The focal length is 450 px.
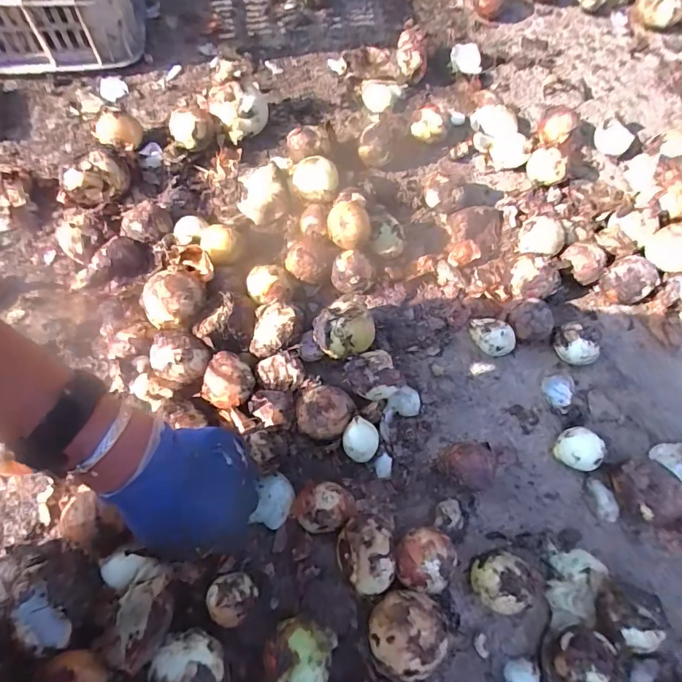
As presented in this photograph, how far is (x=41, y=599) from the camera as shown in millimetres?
423

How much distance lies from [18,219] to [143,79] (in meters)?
0.270

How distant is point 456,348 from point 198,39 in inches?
25.27

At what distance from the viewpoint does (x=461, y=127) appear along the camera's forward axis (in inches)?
27.04

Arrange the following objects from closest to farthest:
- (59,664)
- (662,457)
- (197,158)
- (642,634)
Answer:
(59,664) → (642,634) → (662,457) → (197,158)

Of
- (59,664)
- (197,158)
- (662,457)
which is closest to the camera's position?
(59,664)

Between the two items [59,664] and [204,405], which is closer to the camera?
[59,664]

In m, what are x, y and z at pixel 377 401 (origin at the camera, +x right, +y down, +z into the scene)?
(0.043, 0.071, 0.529)

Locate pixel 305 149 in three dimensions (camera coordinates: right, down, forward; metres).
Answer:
(-0.047, -0.253, 0.596)

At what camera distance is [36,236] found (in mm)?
567

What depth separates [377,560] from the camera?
0.415 meters

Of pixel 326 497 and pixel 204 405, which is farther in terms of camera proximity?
pixel 204 405

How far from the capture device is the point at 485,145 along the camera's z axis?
669 millimetres

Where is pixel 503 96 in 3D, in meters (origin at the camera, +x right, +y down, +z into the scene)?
(0.258, -0.388, 0.717)

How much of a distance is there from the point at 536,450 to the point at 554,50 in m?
0.682

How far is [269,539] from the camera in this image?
477 millimetres

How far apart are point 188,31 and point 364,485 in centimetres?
73.9

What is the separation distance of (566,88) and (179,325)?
2.364ft

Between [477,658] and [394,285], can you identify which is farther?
[394,285]

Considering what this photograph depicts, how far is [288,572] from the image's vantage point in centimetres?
46.4

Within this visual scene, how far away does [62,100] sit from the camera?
2.071ft

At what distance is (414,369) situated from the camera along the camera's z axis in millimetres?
550

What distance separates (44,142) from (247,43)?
0.341m
